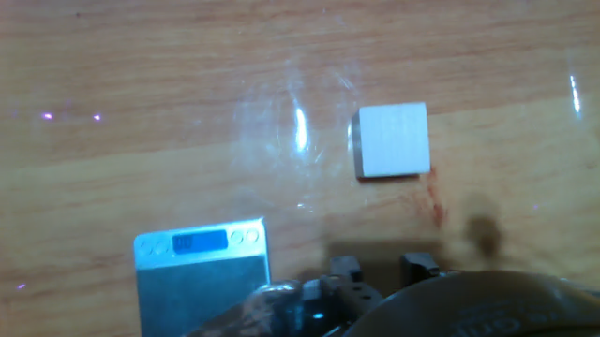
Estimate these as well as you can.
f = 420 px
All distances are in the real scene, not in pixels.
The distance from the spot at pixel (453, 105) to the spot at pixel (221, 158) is 0.200 m.
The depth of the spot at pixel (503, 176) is 0.356 m.
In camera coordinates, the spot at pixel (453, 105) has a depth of 0.358 m.
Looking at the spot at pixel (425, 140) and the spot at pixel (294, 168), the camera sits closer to the spot at pixel (425, 140).
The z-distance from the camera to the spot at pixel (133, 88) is 0.359 m.
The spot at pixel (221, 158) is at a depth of 0.357 m.
